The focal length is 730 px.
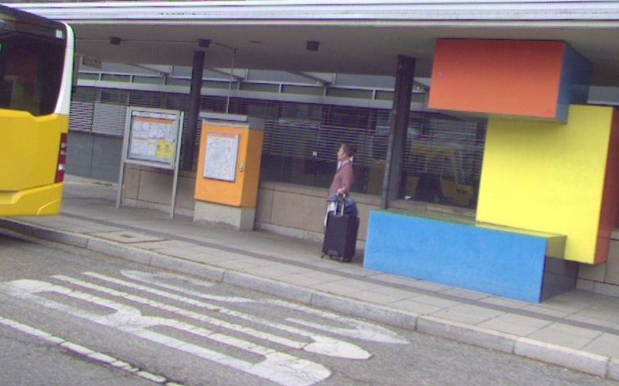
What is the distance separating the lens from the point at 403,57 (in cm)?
1197

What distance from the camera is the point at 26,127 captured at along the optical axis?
9.66 meters

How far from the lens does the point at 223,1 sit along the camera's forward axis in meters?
12.0

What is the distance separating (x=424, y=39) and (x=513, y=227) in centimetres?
284

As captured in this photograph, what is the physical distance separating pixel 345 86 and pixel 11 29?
921 centimetres

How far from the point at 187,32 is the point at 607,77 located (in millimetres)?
6939

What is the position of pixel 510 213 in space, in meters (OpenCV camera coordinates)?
(2.82, 0.27, 10.21)

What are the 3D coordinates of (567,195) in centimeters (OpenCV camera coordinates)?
(347, 3, 977)

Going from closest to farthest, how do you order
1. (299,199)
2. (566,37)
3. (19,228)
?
(566,37)
(19,228)
(299,199)

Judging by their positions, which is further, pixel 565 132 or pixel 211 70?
pixel 211 70

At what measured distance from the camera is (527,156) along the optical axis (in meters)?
10.1

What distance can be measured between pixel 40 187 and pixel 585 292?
25.5 ft

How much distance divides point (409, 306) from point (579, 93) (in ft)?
14.1

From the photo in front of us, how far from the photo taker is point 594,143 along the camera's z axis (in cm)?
959

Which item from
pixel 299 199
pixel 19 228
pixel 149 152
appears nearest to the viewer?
pixel 19 228

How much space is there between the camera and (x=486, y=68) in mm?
9707

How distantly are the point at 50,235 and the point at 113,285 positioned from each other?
3.08m

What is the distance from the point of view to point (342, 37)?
11.0m

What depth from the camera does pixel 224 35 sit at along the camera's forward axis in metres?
12.2

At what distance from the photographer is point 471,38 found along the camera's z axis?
9.75m

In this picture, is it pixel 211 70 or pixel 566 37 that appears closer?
pixel 566 37

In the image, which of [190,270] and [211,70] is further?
[211,70]

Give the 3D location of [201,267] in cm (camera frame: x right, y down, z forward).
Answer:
(-134, 88, 904)
